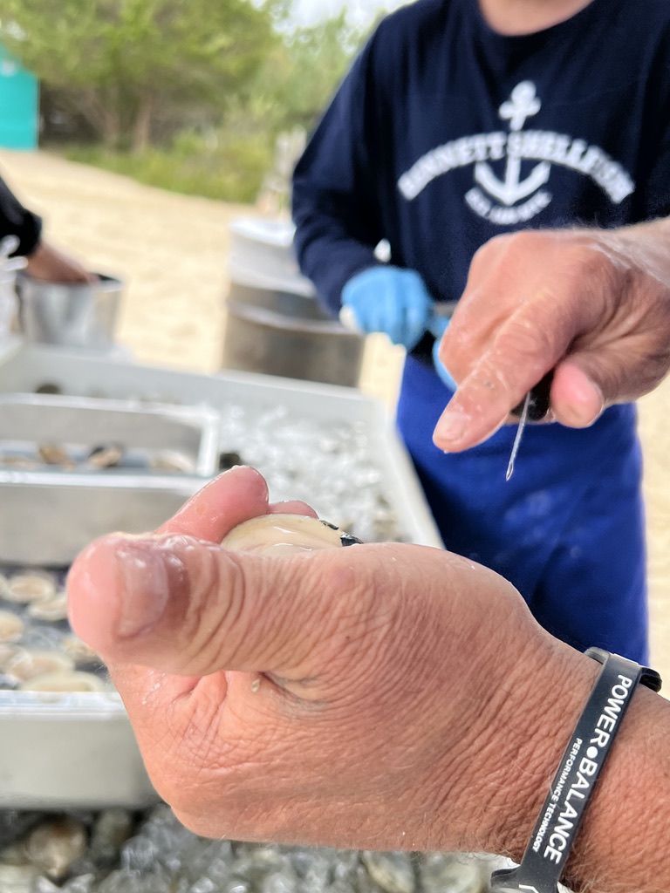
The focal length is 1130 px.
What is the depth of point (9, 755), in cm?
47.2
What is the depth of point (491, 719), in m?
0.377
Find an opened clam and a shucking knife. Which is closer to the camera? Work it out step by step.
Opened clam: at (286, 534), depth ≈ 36.0 cm
Shucking knife: at (530, 413), depth ≈ 42.1 cm
Comparison: 36.0 < 42.1
Closer: opened clam
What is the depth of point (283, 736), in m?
0.358
